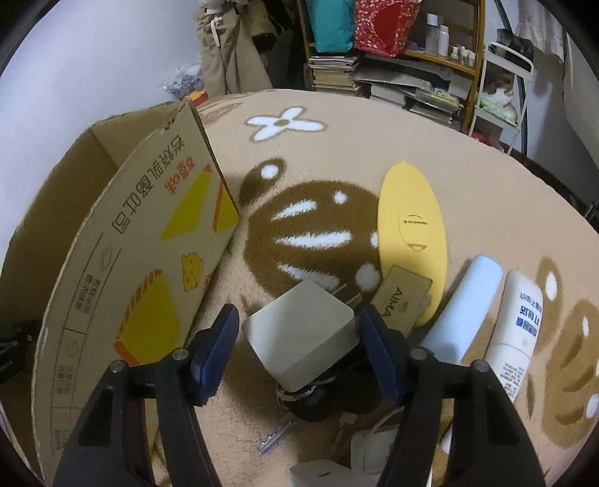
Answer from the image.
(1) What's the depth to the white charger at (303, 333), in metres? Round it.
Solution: 0.10 m.
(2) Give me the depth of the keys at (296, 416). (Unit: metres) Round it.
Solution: 0.11 m.
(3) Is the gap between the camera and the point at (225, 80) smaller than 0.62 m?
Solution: No.
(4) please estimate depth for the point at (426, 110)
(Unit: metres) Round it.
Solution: 0.71 m.
